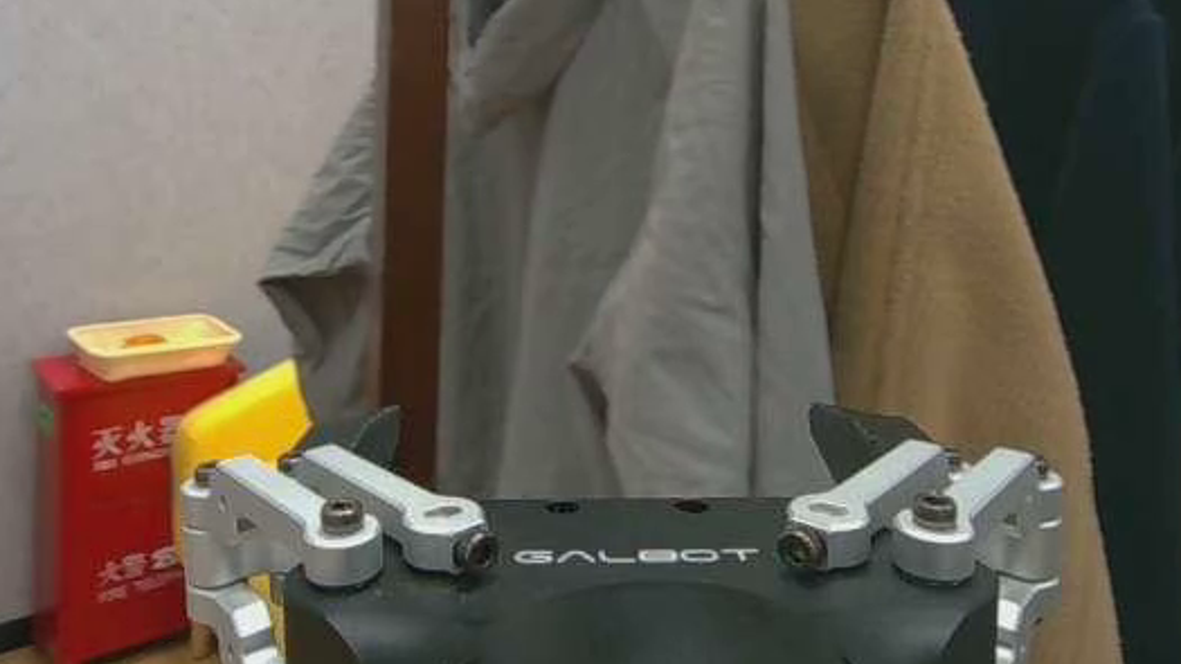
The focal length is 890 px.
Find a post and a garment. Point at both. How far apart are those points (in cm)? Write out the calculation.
Post: at (415, 160), depth ≈ 50.4 cm
Garment: at (1065, 37), depth ≈ 44.0 cm
Offset in the image plane ≈ 34.0 cm
Depth offset = 50.4 - 44.0 = 6.4 cm
Distance = √(offset in the image plane² + depth offset²) = √(34.0² + 6.4²) = 34.6 cm
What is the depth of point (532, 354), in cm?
44.4
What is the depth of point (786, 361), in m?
0.312
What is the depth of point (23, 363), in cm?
173.3
